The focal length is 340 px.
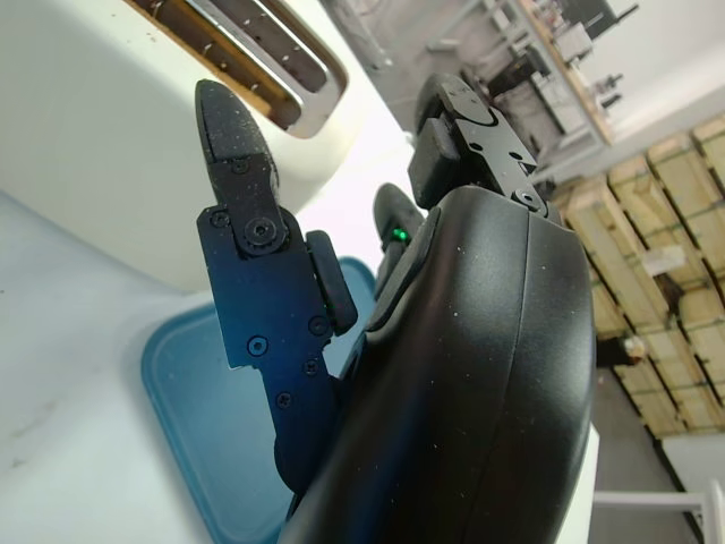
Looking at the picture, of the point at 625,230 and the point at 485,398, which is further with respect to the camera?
the point at 625,230

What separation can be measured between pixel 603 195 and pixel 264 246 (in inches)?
107.90

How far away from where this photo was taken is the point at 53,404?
0.167 metres

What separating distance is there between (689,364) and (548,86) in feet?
7.201

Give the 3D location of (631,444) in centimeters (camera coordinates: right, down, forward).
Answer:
(198.9, 126.3, 235.6)

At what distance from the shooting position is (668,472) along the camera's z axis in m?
2.503

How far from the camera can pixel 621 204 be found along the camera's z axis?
233.2 centimetres

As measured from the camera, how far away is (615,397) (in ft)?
8.093

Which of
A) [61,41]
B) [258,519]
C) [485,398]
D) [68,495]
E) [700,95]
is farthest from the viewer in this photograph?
[700,95]

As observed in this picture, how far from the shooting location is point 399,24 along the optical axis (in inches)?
86.81

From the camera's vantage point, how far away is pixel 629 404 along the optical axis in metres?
2.555

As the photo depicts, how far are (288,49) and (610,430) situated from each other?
299.1 centimetres

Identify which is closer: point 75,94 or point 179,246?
point 75,94

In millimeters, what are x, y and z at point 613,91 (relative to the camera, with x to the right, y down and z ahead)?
(1871, -1243, 2380)

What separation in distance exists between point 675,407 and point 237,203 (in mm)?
3365

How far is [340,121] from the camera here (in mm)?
164

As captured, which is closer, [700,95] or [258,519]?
[258,519]

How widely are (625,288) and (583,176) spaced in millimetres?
891

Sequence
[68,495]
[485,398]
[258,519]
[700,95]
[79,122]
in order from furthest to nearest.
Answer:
[700,95]
[258,519]
[68,495]
[79,122]
[485,398]

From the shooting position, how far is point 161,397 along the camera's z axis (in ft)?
0.637

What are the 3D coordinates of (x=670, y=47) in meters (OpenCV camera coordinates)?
(2.225, -1.523, 2.266)

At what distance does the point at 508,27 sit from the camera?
2.491 m

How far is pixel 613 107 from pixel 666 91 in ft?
1.063
